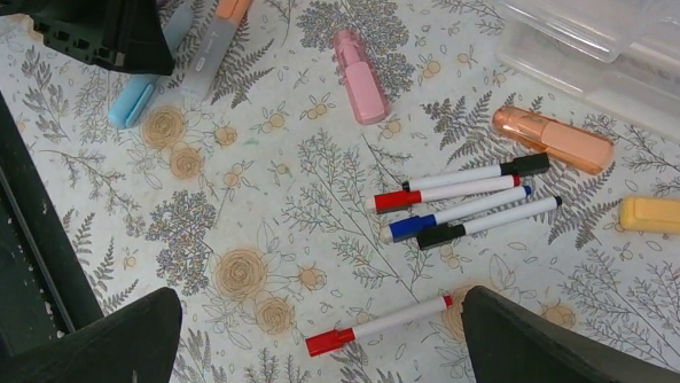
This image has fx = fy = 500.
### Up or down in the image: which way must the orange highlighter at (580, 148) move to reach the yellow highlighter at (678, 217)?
down

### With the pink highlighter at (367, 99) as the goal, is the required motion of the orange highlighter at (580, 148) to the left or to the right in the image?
left

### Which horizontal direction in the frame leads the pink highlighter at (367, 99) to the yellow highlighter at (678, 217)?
right

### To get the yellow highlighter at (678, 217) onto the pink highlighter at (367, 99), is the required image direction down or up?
up

